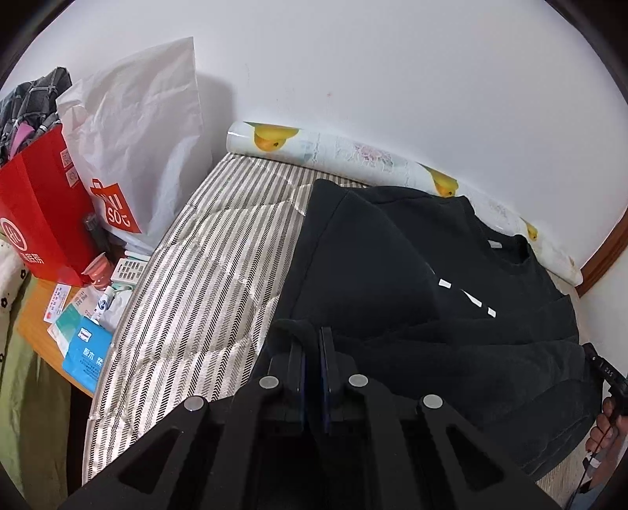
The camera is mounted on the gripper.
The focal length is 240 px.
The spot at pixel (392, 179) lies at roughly 27.9 cm from the camera.
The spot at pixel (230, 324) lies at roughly 15.4 cm from the camera.
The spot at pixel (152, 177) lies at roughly 24.1 cm from the camera.
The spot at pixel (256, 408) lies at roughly 6.2 cm from the camera.
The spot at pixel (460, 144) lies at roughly 26.8 cm from the camera.
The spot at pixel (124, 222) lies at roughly 26.2 cm from the camera.
